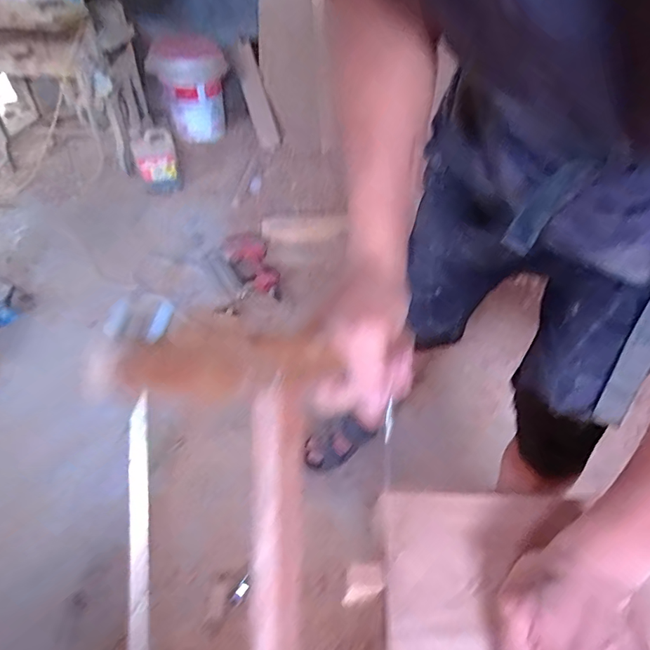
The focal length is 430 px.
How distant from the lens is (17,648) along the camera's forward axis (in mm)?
716

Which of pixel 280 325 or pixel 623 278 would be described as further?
pixel 280 325

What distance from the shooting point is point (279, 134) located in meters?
2.19

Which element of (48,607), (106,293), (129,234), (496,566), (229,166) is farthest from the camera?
(229,166)

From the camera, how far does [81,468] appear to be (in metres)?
0.98

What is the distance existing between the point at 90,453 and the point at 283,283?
80.1 centimetres

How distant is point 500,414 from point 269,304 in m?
0.80

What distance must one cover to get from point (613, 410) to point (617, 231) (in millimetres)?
227

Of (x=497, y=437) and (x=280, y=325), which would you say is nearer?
(x=497, y=437)

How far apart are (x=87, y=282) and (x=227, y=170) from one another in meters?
0.89

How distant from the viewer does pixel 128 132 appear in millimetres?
1797

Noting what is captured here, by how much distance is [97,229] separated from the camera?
5.358 ft

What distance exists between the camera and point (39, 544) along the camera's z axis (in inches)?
33.36

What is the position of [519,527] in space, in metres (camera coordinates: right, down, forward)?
(0.175, 0.182, 0.379)

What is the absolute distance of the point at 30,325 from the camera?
1.23 meters

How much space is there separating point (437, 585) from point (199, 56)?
2.28 meters

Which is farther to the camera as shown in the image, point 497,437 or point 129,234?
point 129,234

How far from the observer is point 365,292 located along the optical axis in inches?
11.88

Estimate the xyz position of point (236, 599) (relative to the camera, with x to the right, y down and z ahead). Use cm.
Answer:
(-17.6, 54.7, 84.1)

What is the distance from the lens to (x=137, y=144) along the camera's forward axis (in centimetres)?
166.1

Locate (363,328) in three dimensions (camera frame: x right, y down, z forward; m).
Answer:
(0.025, 0.002, 0.281)

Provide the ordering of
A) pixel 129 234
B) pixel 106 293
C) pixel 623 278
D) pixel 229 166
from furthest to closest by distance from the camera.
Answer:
pixel 229 166 > pixel 129 234 > pixel 106 293 > pixel 623 278

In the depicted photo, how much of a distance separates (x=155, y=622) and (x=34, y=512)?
1.125ft
